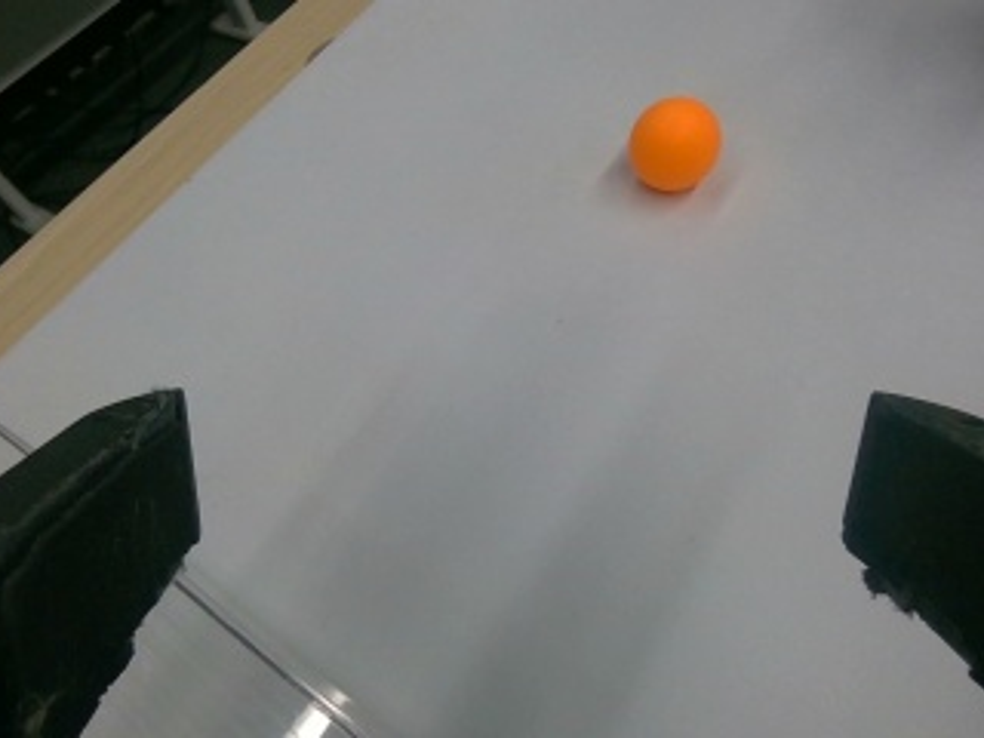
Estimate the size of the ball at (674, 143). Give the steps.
Real size ≈ 4.2 cm
Edges: (674, 96), (674, 195)
Apparent size = 195 − 96 = 99 px
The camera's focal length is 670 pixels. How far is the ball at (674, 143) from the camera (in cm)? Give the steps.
Depth = focal length × real size ÷ apparent size = 670 × 4.2 ÷ 99 = 28.4 cm
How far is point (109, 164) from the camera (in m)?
1.632
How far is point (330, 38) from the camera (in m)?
0.482
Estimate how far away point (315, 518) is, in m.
0.267
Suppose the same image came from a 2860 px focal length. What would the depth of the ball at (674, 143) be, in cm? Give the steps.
Depth = focal length × real size ÷ apparent size = 2860 × 4.2 ÷ 99 = 121.3 cm
